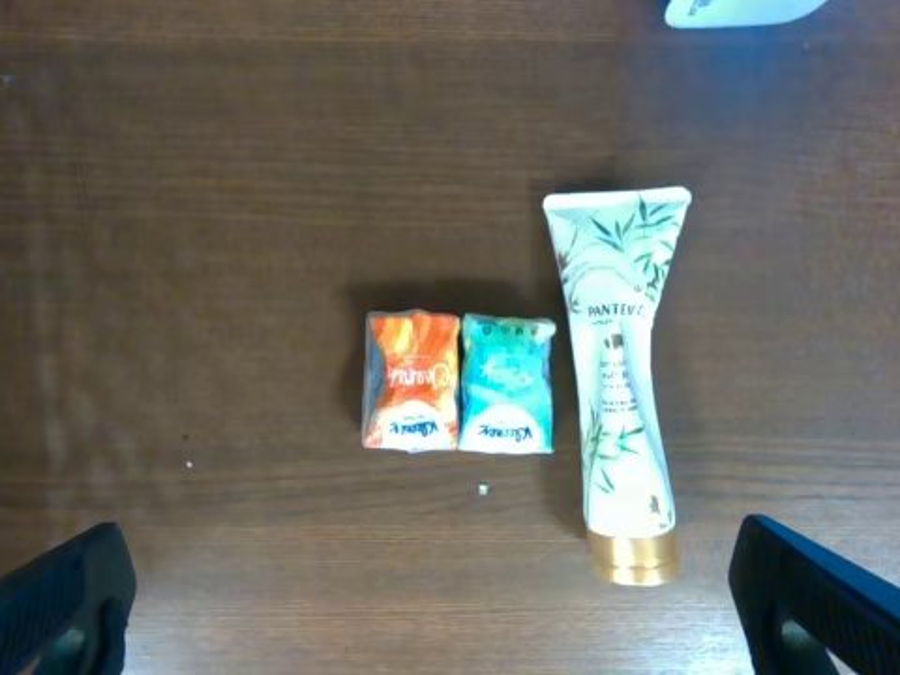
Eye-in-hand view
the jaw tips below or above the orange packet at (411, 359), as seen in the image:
below
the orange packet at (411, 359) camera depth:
33 centimetres
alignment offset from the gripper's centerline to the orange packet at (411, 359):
1 centimetre left; 8 centimetres down
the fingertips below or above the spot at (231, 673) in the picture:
above
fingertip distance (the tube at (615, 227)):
26 centimetres
